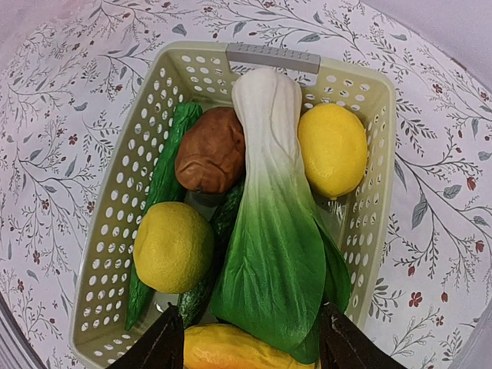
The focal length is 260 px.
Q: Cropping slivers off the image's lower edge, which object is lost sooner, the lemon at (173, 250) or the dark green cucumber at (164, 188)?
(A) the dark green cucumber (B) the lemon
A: B
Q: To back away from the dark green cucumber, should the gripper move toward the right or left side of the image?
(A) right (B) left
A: A
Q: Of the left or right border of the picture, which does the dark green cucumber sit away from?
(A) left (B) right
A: B
